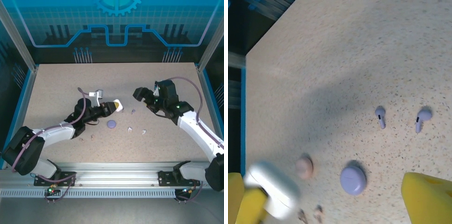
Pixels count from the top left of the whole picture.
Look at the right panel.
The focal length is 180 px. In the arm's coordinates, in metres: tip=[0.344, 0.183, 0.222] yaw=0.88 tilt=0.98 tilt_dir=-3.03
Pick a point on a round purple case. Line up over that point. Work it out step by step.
Round purple case: at (352, 179)
Going straight down, the gripper lands at: (441, 157)
Gap right in the image ≈ -0.128 m
Gap up in the image ≈ -0.041 m
Image right, in the arm's axes = (cos(yaw), sin(yaw)) = (cos(0.88), sin(0.88)) = (0.637, 0.771)
Image up, in the arm's axes = (-sin(yaw), cos(yaw)) = (-0.771, 0.637)
Move = gap right × image right + gap up × image up = -0.128 × (0.637, 0.771) + (-0.041) × (-0.771, 0.637) = (-0.050, -0.125) m
Goal = tip + move = (0.344, 0.183) + (-0.050, -0.125) = (0.294, 0.058) m
Distance to move = √((-0.050)² + (-0.125)²) = 0.135 m
Lined up already (within 0.02 m)? 0.135 ≥ 0.02, so no
